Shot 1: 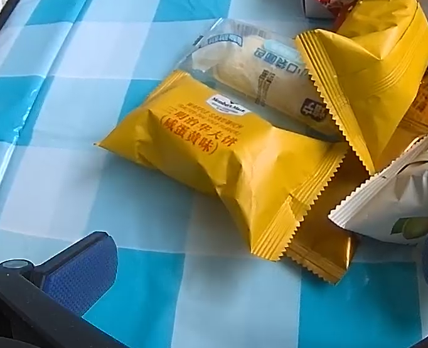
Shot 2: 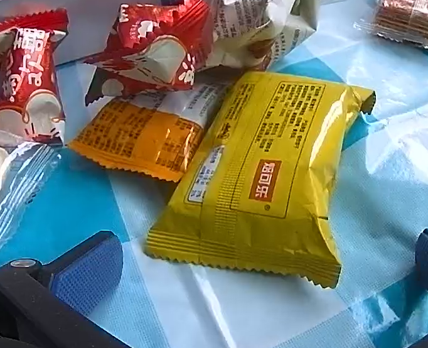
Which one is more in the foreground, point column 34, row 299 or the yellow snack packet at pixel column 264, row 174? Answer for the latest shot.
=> point column 34, row 299
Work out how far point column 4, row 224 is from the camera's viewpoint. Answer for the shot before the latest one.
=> About 9.9 in from the camera.
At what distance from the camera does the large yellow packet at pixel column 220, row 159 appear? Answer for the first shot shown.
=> Roughly 8.1 in from the viewpoint.
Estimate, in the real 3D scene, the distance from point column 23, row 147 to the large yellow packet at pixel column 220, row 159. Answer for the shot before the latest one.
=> 5.7 in
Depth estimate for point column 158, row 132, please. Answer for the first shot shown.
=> I'd say 8.8 in.
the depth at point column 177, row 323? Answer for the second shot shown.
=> The depth is 5.8 in.
